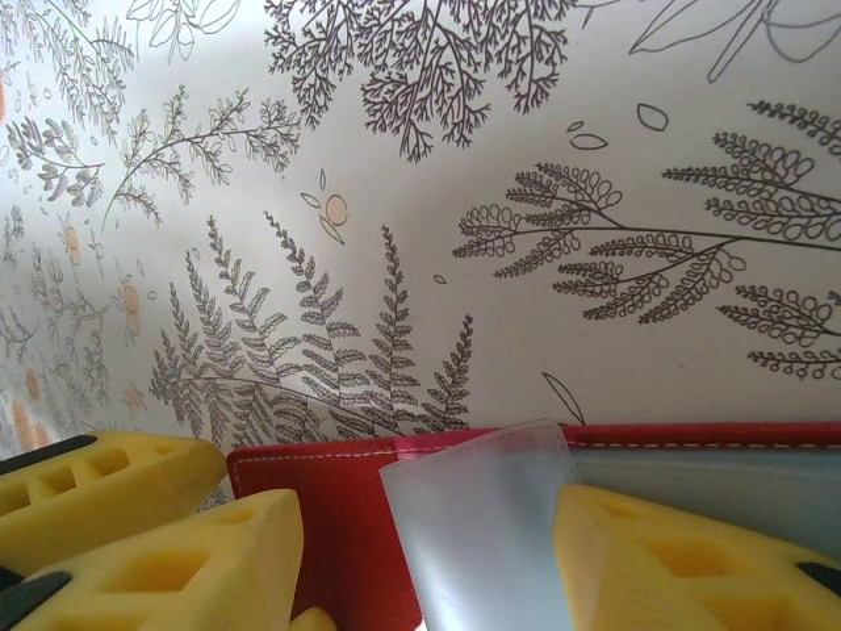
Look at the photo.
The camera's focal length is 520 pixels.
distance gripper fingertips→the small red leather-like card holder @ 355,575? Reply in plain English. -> The gap between the jaw tips and the small red leather-like card holder @ 355,575 is about 2.2 in.
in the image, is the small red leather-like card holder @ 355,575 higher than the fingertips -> No.
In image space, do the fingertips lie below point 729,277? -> Yes.
